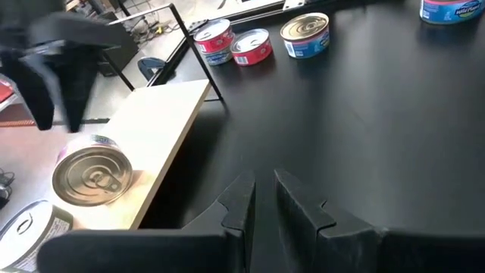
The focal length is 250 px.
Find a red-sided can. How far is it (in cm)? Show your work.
Location: (251, 48)
Edge pixels: (233, 53), (270, 41)
Apparent size = √((270 − 233)² + (53 − 41)²) = 39 px
Actual size ≈ 8.1 cm
Distance = focal length × actual size ÷ apparent size = 250 × 8.1 ÷ 39 = 51.9 cm
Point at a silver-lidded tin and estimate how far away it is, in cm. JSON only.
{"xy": [41, 222], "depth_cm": 30.4}
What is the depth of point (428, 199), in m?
0.235
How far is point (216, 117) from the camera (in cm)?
43.8
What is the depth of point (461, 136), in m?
0.261
